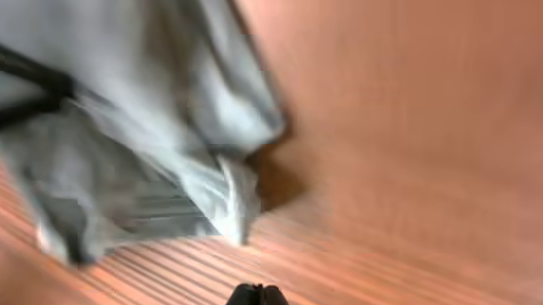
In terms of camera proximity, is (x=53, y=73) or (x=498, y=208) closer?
(x=498, y=208)

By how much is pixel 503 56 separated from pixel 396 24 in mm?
42

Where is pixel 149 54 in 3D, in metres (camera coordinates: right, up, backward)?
(-0.066, 0.053, -0.198)

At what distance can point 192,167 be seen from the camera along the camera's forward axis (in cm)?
19.3

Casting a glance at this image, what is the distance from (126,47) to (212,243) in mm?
123

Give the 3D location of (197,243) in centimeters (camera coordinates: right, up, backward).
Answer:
(-4.6, -5.7, -22.8)

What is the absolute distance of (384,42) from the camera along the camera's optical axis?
6.30 inches

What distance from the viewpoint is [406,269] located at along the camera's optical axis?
17.4 cm

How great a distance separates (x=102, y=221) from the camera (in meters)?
0.22

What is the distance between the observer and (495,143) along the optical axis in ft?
0.49

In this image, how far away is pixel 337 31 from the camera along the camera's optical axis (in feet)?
0.55

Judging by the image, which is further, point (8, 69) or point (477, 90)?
point (8, 69)

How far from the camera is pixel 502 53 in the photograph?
0.14 meters

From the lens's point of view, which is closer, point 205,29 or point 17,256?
point 205,29

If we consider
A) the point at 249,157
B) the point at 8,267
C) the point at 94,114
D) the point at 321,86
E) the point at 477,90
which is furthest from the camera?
the point at 8,267

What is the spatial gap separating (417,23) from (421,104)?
0.107 feet

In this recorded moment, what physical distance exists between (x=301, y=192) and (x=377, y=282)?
0.06m

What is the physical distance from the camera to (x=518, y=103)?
0.14 metres

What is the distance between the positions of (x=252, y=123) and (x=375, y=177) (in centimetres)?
6.4

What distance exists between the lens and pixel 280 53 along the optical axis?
0.18 m

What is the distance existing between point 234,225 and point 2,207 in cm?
26.1

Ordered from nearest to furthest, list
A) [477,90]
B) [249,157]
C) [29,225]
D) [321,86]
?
[477,90] < [321,86] < [249,157] < [29,225]

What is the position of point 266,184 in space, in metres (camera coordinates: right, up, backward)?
(-0.003, -0.017, -0.198)
